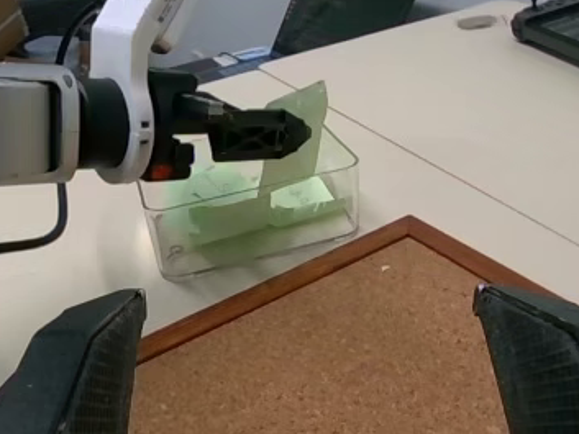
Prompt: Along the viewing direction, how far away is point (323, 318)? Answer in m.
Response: 0.364 m.

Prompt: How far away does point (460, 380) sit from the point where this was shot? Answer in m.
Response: 0.314 m.

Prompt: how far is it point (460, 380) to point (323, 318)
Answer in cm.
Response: 8.3 cm.

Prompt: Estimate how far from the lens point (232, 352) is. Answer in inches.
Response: 13.6 in.

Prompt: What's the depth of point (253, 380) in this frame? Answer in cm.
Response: 32.6 cm.

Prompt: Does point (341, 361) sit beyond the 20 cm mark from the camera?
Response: Yes.

